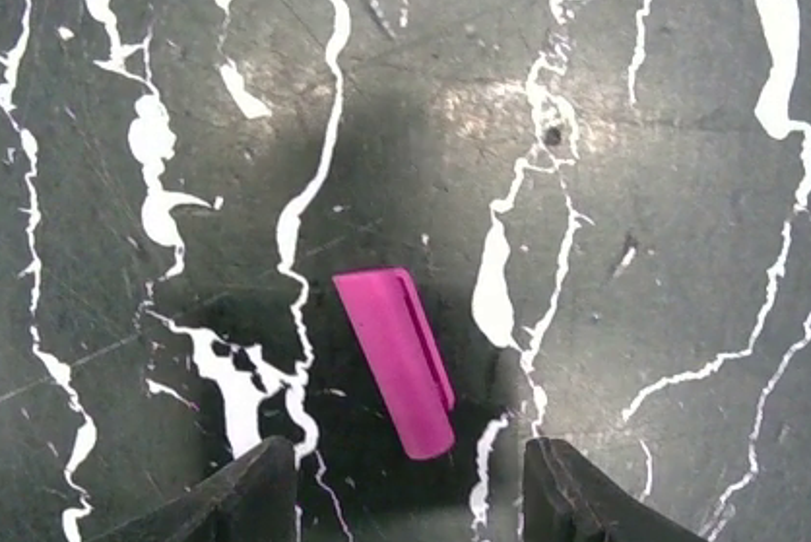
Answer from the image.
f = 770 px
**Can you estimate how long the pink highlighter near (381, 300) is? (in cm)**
4.1

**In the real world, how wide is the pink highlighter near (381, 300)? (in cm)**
1.4

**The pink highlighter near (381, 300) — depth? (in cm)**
15.1

